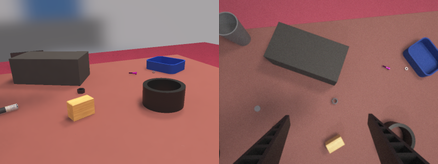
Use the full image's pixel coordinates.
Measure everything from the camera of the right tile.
(1) Let me know the depth of the block at pixel 334,143. [meters] Answer in a sentence.
Solution: The camera's distance to the block at pixel 334,143 comes out to 0.421 m.
(2) Depth of the nut at pixel 337,100 from the viewer in meters? Answer in a sentence.
Solution: Along the camera's viewing axis, the nut at pixel 337,100 is 0.469 m out.
(3) Let me know the depth of the cup at pixel 229,26. [meters] Answer in a sentence.
Solution: The camera is separated from the cup at pixel 229,26 by 0.448 m.
(4) How far from the camera would you say pixel 239,68 is in meters? Answer in a sentence.
Solution: From the viewpoint of this photo, pixel 239,68 is 0.478 m away.
(5) Depth reading at the bolt at pixel 386,67 in meters? Answer in a sentence.
Solution: The range from the camera to the bolt at pixel 386,67 is 0.499 m.
(6) Relative to the camera, is the box at pixel 306,53 nearer than the tray at pixel 423,57? (Y/N)
Solution: Y.
(7) How far away from the viewer does the coin at pixel 257,108 sit in meters? Answer in a sentence.
Solution: The camera's distance to the coin at pixel 257,108 comes out to 0.459 m.
(8) How far into the scene is pixel 222,118, counting from the camera in meters? Tell me briefly.
Solution: Looking through the camera, pixel 222,118 is about 0.451 m away.
